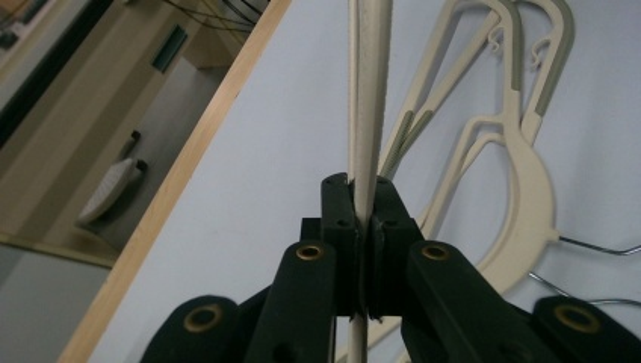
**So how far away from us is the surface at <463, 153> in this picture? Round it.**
It's 25 centimetres away.

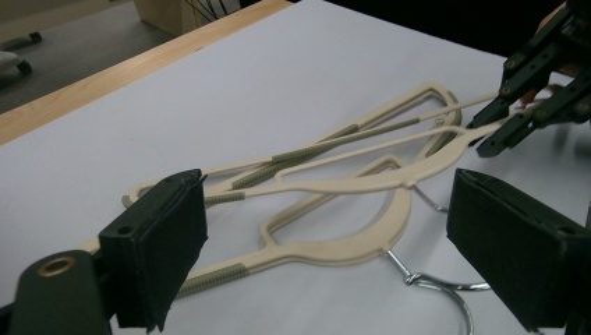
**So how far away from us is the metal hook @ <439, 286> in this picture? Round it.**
It's 22 centimetres away.

